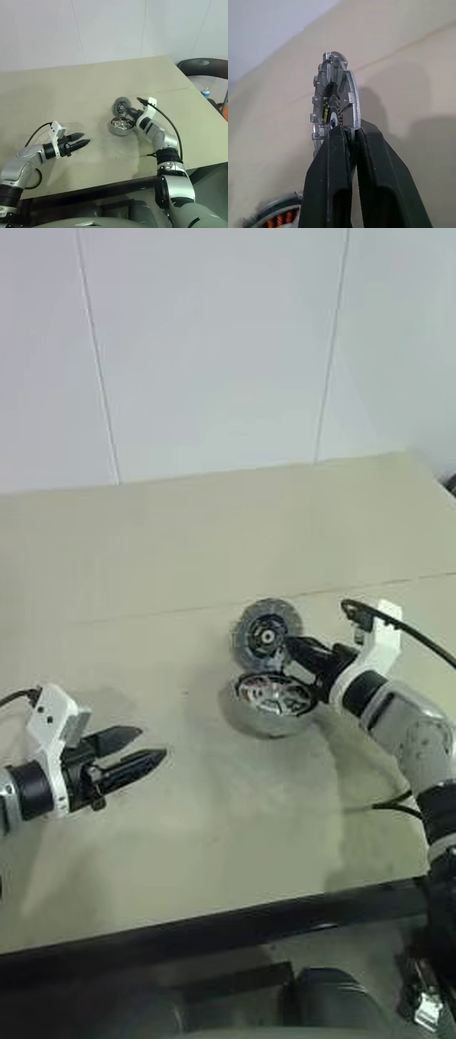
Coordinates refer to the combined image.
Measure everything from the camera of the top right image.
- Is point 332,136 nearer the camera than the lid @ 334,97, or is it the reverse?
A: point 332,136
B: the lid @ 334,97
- A
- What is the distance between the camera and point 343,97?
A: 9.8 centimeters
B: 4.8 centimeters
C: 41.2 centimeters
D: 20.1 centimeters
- A
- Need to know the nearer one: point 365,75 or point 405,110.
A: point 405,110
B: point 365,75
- A
